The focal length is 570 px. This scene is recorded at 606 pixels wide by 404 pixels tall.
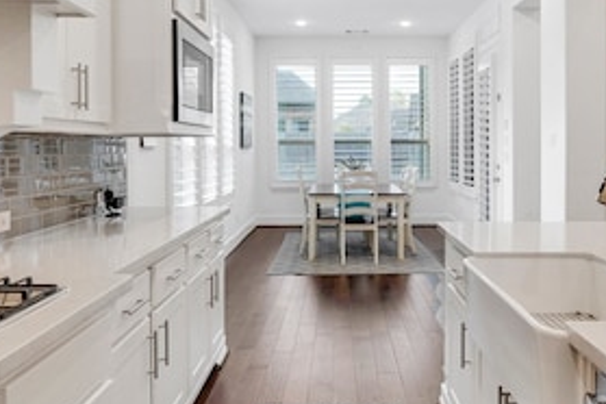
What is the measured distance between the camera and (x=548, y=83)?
4171mm

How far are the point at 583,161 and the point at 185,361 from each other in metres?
2.89

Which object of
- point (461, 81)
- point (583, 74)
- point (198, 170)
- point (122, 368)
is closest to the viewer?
point (122, 368)

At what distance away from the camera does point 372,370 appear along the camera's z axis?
3.17 meters

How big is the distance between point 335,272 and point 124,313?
3.83 meters

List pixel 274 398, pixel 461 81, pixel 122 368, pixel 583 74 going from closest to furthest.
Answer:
1. pixel 122 368
2. pixel 274 398
3. pixel 583 74
4. pixel 461 81

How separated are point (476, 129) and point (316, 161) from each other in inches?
99.1

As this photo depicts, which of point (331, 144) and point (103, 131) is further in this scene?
point (331, 144)

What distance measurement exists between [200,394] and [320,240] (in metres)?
4.47

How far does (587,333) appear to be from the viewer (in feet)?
3.44

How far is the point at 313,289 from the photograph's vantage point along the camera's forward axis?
4.92m

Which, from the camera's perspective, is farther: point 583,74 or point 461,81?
point 461,81

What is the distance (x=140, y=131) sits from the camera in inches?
95.1

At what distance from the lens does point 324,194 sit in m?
6.09

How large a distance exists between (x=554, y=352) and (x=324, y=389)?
6.52 ft

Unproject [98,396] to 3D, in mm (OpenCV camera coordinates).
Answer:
(-489, 466, 1497)

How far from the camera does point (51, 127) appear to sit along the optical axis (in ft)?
6.14

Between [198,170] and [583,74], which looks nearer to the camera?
[583,74]

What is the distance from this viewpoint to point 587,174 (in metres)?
3.78

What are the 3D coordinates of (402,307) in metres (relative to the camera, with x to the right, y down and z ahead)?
(0.77, 0.77, 4.32)

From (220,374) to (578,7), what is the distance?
11.0 ft

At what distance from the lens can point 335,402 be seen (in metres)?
2.81

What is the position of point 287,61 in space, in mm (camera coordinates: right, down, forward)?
(-191, -2095, 8302)
